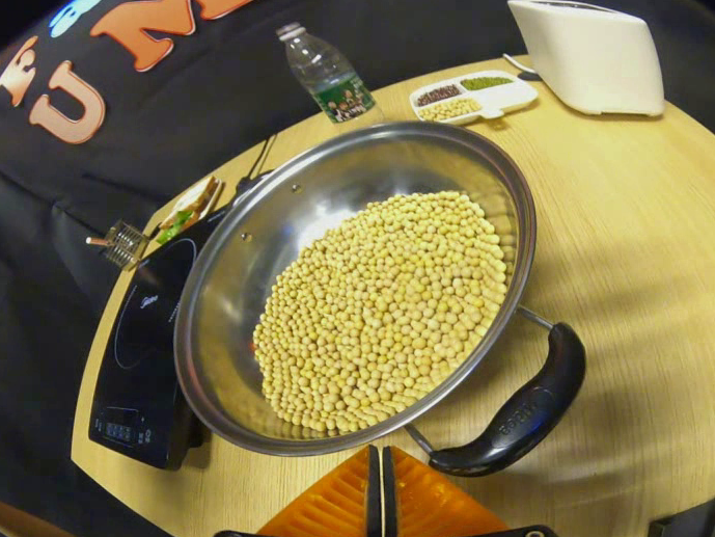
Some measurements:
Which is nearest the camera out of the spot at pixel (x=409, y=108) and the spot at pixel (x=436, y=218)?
spot at pixel (x=436, y=218)
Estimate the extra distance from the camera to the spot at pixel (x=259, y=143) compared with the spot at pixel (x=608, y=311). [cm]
52.8
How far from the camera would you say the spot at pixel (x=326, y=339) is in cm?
22.1
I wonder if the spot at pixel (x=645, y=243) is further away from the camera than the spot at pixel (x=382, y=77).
no
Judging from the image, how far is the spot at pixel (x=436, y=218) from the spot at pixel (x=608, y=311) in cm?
13.6
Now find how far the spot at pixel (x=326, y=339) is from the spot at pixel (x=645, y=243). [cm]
23.4
